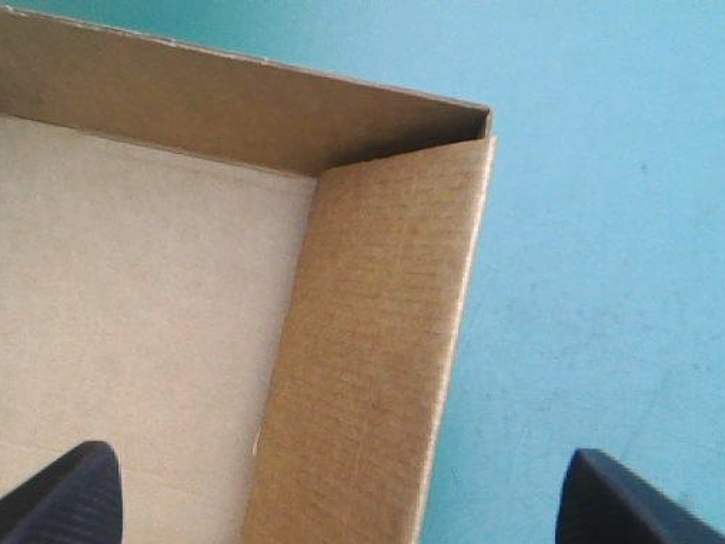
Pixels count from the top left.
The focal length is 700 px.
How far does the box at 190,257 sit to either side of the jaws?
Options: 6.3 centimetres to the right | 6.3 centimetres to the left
6.3 centimetres to the left
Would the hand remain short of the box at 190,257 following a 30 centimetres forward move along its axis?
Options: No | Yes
No
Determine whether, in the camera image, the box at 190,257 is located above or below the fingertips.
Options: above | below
above
